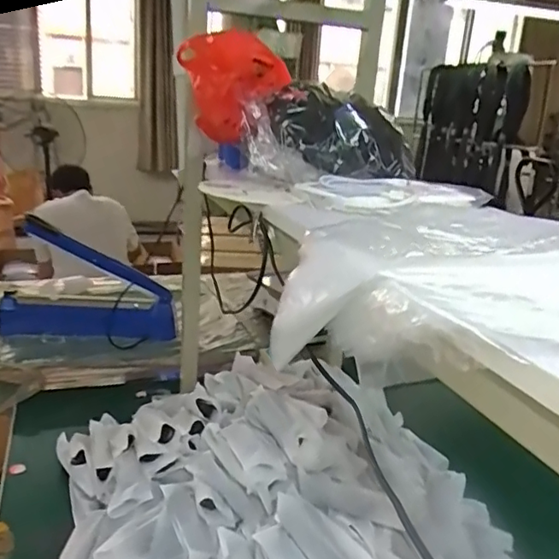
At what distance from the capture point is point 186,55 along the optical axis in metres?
0.814

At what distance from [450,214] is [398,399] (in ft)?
1.802

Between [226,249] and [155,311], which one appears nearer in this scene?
[155,311]

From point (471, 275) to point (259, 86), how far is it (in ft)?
1.889

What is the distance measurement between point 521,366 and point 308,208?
0.426 m

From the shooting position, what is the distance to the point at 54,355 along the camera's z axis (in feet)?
3.776

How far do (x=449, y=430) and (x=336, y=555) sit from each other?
1.522 feet

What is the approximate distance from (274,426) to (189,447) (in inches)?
5.86

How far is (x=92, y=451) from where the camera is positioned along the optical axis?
0.891 meters

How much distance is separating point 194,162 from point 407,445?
2.073 feet

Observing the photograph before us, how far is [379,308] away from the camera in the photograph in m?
0.411

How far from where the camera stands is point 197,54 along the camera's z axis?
812 millimetres

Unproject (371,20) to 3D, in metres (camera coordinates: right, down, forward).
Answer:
(0.168, -0.473, 1.040)

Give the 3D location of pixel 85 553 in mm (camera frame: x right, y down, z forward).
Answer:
(-241, 339, 690)

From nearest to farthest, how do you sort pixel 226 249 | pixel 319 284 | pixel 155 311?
1. pixel 319 284
2. pixel 155 311
3. pixel 226 249

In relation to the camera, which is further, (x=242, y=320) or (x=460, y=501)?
(x=242, y=320)

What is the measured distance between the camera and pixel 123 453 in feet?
2.766

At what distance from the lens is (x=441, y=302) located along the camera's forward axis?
0.373 metres

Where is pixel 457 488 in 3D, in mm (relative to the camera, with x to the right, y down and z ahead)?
(274, 321, 866)

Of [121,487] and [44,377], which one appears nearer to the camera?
[121,487]

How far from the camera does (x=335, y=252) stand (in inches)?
19.52

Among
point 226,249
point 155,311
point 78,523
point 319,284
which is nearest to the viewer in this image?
point 319,284

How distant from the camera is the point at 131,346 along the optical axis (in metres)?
1.220
